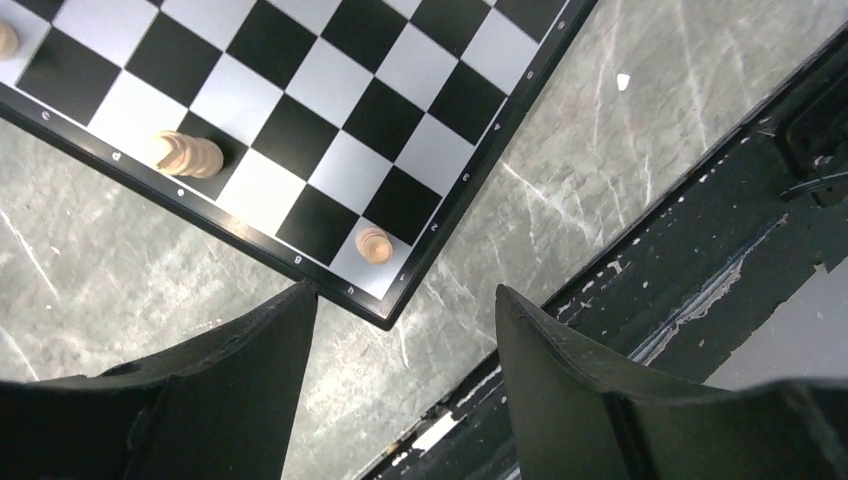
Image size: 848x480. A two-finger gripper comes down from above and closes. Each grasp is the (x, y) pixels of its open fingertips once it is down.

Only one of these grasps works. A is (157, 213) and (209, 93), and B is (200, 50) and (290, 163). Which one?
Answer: A

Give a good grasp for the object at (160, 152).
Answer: [[135, 104], [236, 209]]

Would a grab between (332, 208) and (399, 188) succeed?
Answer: No

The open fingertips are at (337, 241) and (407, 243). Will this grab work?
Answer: Yes

